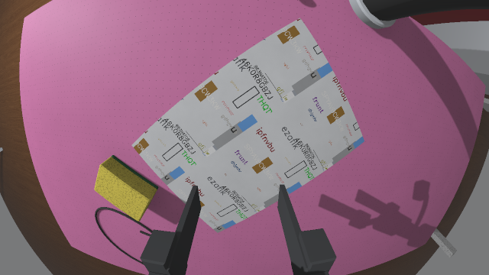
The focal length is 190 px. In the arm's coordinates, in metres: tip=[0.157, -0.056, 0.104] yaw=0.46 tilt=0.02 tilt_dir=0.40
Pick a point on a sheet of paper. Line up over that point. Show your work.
Sheet of paper: pixel (254, 129)
Spot straight below the gripper: (237, 146)
Offset right in the picture ≈ 0.022 m
Offset up in the picture ≈ 0.024 m
Picture right, in the arm's axes = (cos(yaw), sin(yaw)) = (cos(0.46), sin(0.46)) = (0.896, 0.444)
Picture up, in the arm's axes = (-sin(yaw), cos(yaw)) = (-0.444, 0.896)
Move = offset right * picture right + offset up * picture up = 0.022 * (0.896, 0.444) + 0.024 * (-0.444, 0.896) = (0.009, 0.031) m
Target = tip + move = (0.157, -0.056) + (0.009, 0.031) = (0.166, -0.025) m
Distance to move = sqrt(0.009^2 + 0.031^2) = 0.032 m
Lined up already (within 0.02 m)? 0.032 >= 0.02, so no
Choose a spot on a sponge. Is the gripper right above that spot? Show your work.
Sponge: pixel (124, 187)
Spot straight below the gripper: (237, 146)
Offset right in the picture ≈ -0.166 m
Offset up in the picture ≈ -0.047 m
Picture right, in the arm's axes = (cos(yaw), sin(yaw)) = (cos(0.46), sin(0.46)) = (0.896, 0.444)
Picture up, in the arm's axes = (-sin(yaw), cos(yaw)) = (-0.444, 0.896)
Move = offset right * picture right + offset up * picture up = -0.166 * (0.896, 0.444) + (-0.047) * (-0.444, 0.896) = (-0.128, -0.116) m
Target = tip + move = (0.157, -0.056) + (-0.128, -0.116) = (0.029, -0.172) m
Distance to move = sqrt((-0.128)^2 + (-0.116)^2) = 0.173 m
Lined up (within 0.02 m)? 0.173 >= 0.02, so no
